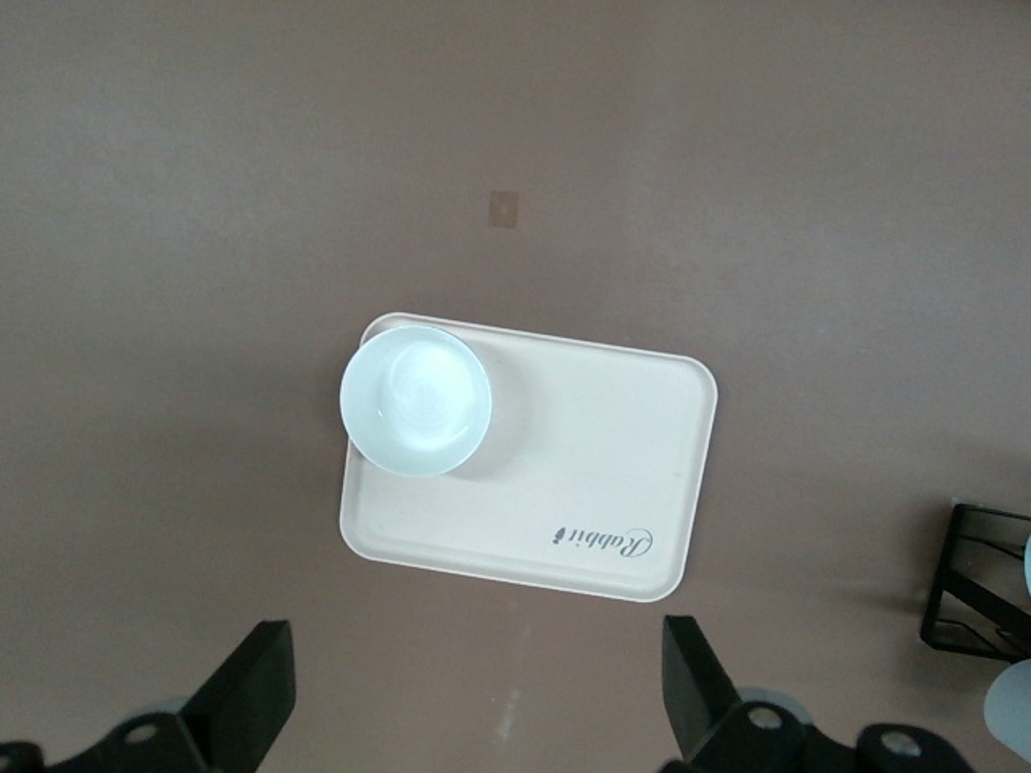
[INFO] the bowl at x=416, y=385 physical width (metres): 0.12
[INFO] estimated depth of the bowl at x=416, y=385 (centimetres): 52
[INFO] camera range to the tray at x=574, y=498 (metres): 0.55
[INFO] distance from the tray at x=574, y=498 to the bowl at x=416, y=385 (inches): 7
